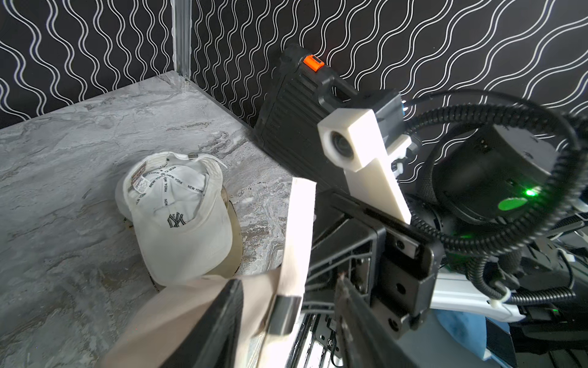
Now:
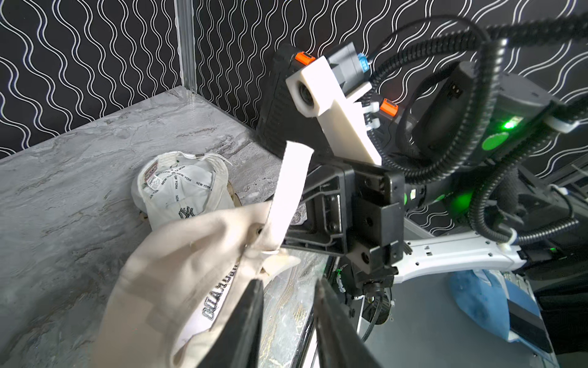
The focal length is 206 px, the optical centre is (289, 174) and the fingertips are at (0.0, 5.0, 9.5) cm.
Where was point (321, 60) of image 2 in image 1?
[369, 114]
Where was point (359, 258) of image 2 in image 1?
[386, 322]
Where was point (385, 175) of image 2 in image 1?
[425, 246]
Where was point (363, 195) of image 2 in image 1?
[392, 257]
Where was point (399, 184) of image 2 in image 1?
[438, 256]
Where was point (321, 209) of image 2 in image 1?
[347, 269]
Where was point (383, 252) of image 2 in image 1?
[410, 318]
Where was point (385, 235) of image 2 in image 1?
[418, 306]
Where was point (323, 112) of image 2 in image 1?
[361, 168]
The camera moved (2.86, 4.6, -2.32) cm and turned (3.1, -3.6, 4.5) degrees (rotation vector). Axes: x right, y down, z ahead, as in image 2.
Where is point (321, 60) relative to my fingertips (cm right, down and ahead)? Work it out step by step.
In image 1: (369, 114)
Lens distortion: small
With the camera's turn undone = (369, 114) rotated by (-3.1, 3.6, -4.5) degrees = (378, 118)
Disparity in y = 118 − 60 = 58 px
Pixels from centre = 118 − 174 = -56 px
Depth = (focal length × move down − pixels from centre × move ahead) / disparity = (206 × 4.6 − (-56) × (-2.32)) / 58 = (947.6 − 129.92) / 58 = 817.68 / 58 = 14.1 cm
Right of the camera ≈ 2.2 cm
Down from the camera ≈ -7.3 cm
Offset = (right, down, depth) − fingertips = (2.2, -7.3, 14.1) − (0.0, 5.0, 9.5) = (2.2, -12.3, 4.6) cm
Between the fingers? no
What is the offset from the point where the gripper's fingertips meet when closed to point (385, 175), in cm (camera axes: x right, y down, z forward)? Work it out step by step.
In image 1: (425, 246)
Lens distortion: small
With the camera's turn undone = (425, 246) rotated by (-3.1, 3.6, -4.5) degrees = (454, 250)
Disparity in y = 250 − 175 = 75 px
Pixels from centre = 250 − 174 = 76 px
Depth = (focal length × move down − pixels from centre × move ahead) / disparity = (206 × 4.6 − 76 × (-2.32)) / 75 = (947.6 − (-176.32)) / 75 = 1123.92 / 75 = 15.0 cm
Right of the camera = (x − centre x) × depth / focal length = (385 − 289) × 15.0 / 206 = 7.0 cm
Down from the camera = (y − centre y) × depth / focal length = (175 − 174) × 15.0 / 206 = 0.1 cm
Offset = (right, down, depth) − fingertips = (7.0, 0.1, 15.0) − (0.0, 5.0, 9.5) = (7.0, -4.9, 5.5) cm
Between the fingers? no
